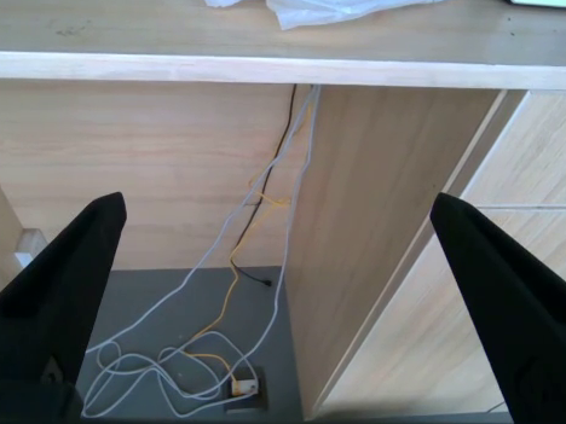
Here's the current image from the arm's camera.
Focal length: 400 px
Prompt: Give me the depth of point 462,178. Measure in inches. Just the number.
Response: 14.6

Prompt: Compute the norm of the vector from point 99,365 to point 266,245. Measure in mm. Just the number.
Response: 557

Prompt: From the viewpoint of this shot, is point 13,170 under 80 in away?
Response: yes

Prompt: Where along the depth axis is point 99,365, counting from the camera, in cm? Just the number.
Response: 102.1

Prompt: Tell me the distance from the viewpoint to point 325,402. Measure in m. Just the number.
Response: 0.815

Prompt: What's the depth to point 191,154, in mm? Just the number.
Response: 921

